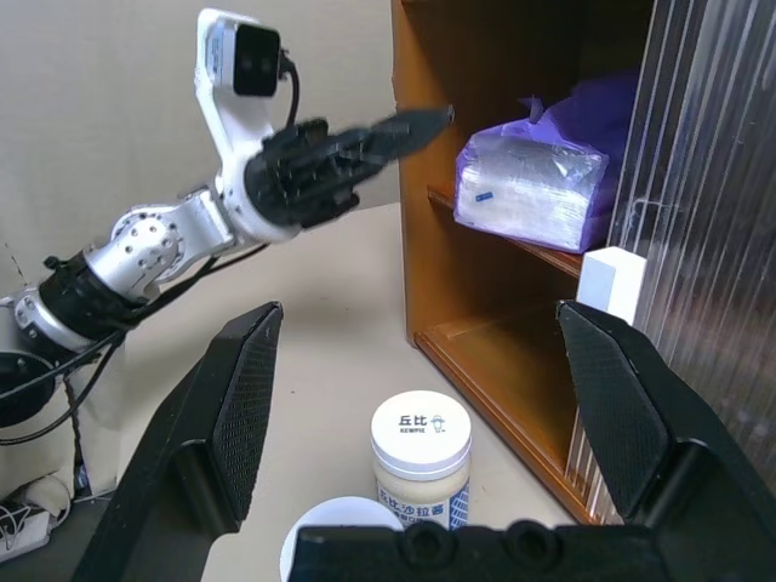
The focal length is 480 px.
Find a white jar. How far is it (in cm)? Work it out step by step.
Location: (421, 429)
Edge pixels: (374, 457), (469, 461)
Size in the image = √((469 − 374)² + (461 − 457)²) = 95 px
Physical size ≈ 4.6 cm
Distance = focal length × physical size / size in the image = 480 × 4.6 / 95 = 23.2 cm
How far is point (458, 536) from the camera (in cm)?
6.3
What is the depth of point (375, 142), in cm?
26.6
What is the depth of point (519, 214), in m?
0.260
